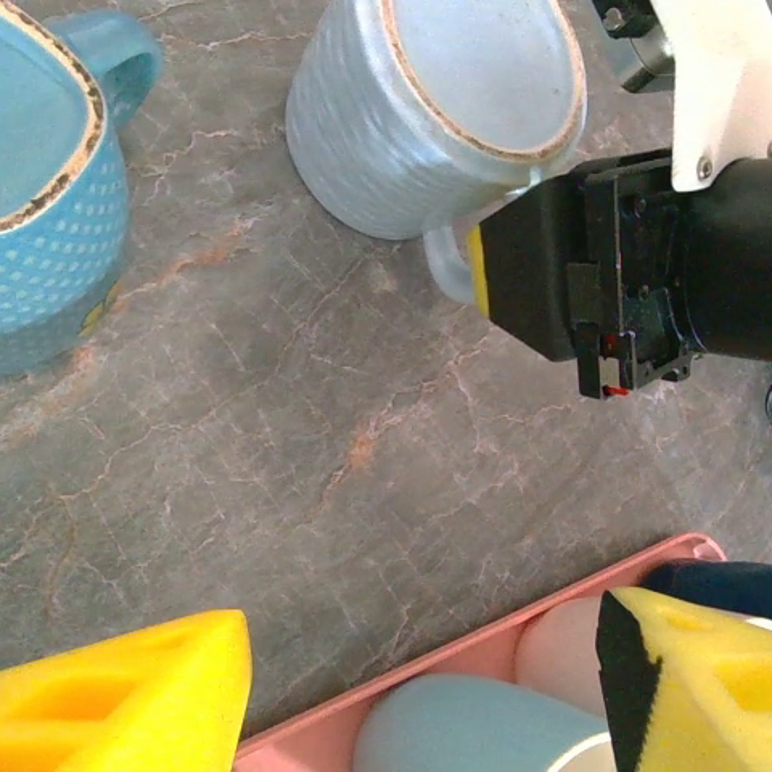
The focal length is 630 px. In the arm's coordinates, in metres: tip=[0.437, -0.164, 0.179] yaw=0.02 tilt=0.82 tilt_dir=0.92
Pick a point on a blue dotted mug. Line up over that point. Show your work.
Blue dotted mug: at (4, 242)
Going straight down, the gripper lands at: (178, 546)
Gap right in the image ≈ -0.058 m
Gap up in the image ≈ 0.068 m
Image right, in the arm's axes = (cos(yaw), sin(yaw)) = (cos(0.02), sin(0.02)) = (1.000, 0.020)
Image up, in the arm's axes = (-sin(yaw), cos(yaw)) = (-0.020, 1.000)
Move = gap right × image right + gap up × image up = -0.058 × (1.000, 0.020) + 0.068 × (-0.020, 1.000) = (-0.059, 0.067) m
Target = tip + move = (0.437, -0.164) + (-0.059, 0.067) = (0.378, -0.097) m
Length of the move = √((-0.059)² + 0.067²) = 0.089 m
Lined up already (within 0.02 m)? 0.089 ≥ 0.02, so no
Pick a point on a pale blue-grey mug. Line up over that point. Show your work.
Pale blue-grey mug: at (364, 151)
Going straight down, the gripper lands at: (178, 546)
Gap right in the image ≈ 0.046 m
Gap up in the image ≈ 0.139 m
Image right, in the arm's axes = (cos(yaw), sin(yaw)) = (cos(0.02), sin(0.02)) = (1.000, 0.020)
Image up, in the arm's axes = (-sin(yaw), cos(yaw)) = (-0.020, 1.000)
Move = gap right × image right + gap up × image up = 0.046 × (1.000, 0.020) + 0.139 × (-0.020, 1.000) = (0.043, 0.140) m
Target = tip + move = (0.437, -0.164) + (0.043, 0.140) = (0.480, -0.024) m
Length of the move = √(0.043² + 0.140²) = 0.146 m
Lined up already (within 0.02 m)? 0.146 ≥ 0.02, so no
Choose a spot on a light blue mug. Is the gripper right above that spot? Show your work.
Light blue mug: at (454, 732)
Going straight down, the gripper lands at: (178, 546)
Gap right in the image ≈ 0.075 m
Gap up in the image ≈ -0.060 m
Image right, in the arm's axes = (cos(yaw), sin(yaw)) = (cos(0.02), sin(0.02)) = (1.000, 0.020)
Image up, in the arm's axes = (-sin(yaw), cos(yaw)) = (-0.020, 1.000)
Move = gap right × image right + gap up × image up = 0.075 × (1.000, 0.020) + (-0.060) × (-0.020, 1.000) = (0.076, -0.058) m
Target = tip + move = (0.437, -0.164) + (0.076, -0.058) = (0.513, -0.222) m
Length of the move = √(0.076² + (-0.058)²) = 0.096 m
Lined up (within 0.02 m)? 0.096 ≥ 0.02, so no
